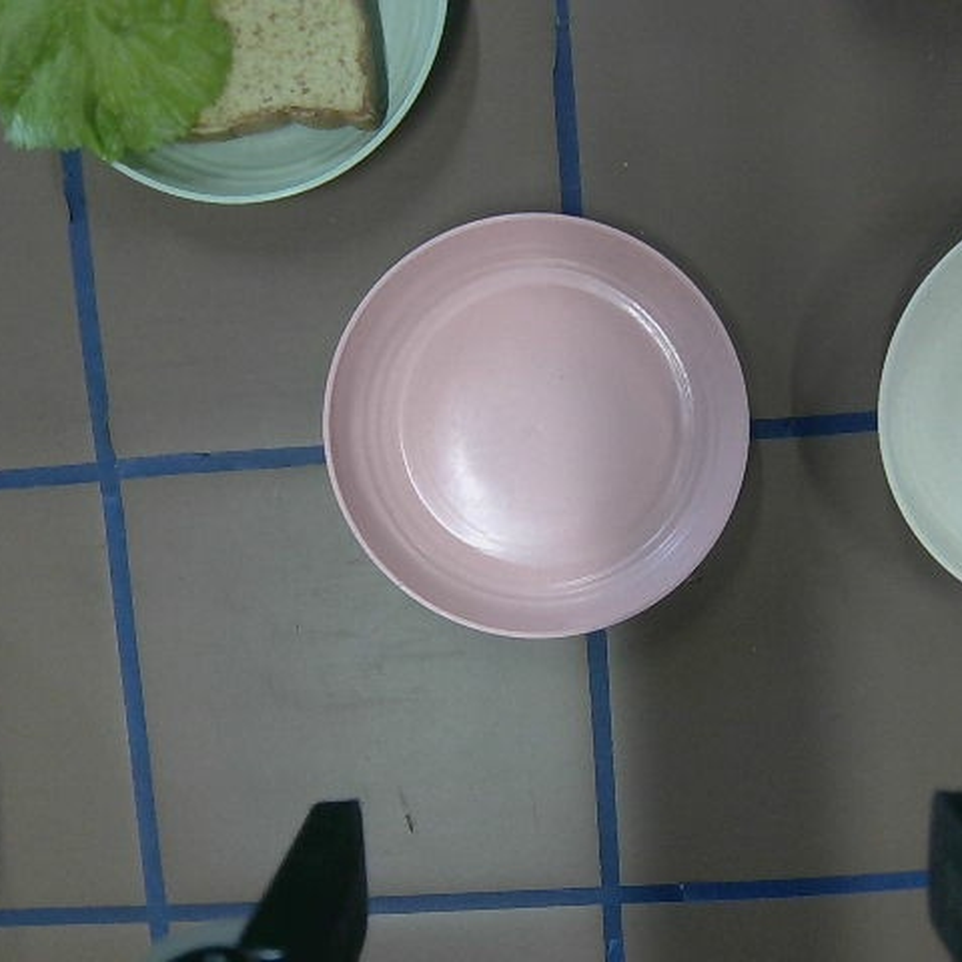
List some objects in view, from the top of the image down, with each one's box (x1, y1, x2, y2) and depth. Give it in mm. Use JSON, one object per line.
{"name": "bread slice", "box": [190, 0, 387, 138], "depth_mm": 427}
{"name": "light green plate", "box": [114, 0, 447, 204], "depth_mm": 446}
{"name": "pink plate", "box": [323, 214, 750, 637], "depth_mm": 464}

